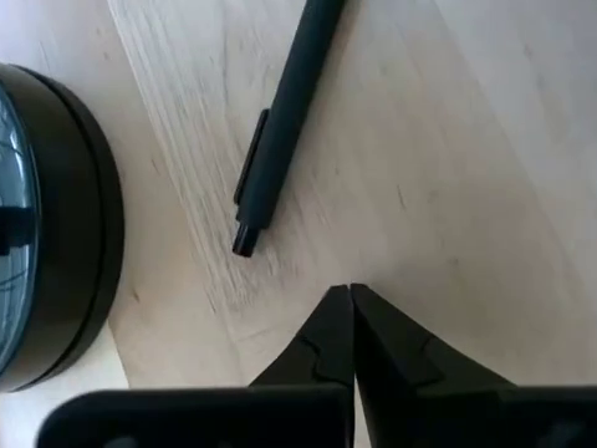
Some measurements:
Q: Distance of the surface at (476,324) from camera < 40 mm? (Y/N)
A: N
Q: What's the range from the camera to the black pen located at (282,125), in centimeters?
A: 9.6 cm
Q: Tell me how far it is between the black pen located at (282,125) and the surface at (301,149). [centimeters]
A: 0.7 cm
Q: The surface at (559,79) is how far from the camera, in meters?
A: 0.078 m
